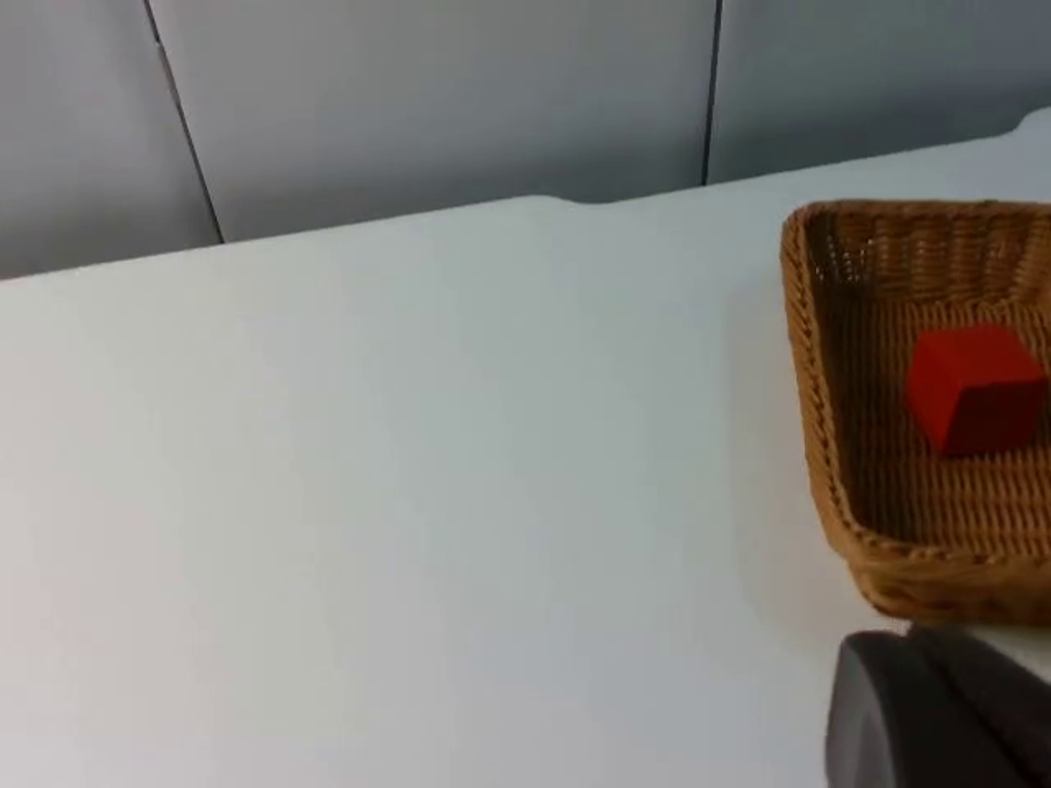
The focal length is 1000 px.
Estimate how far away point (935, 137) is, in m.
0.853
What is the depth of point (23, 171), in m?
0.750
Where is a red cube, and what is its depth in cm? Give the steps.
Position in the image: (976, 389)
Edge pixels: (970, 327), (983, 451)
Apparent size = √((983 - 970)² + (451 - 327)²) = 125 px
Actual size ≈ 6.9 cm
Distance = focal length · actual size / apparent size = 1000 · 6.9 / 125 = 55.2 cm
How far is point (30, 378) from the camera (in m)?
0.661
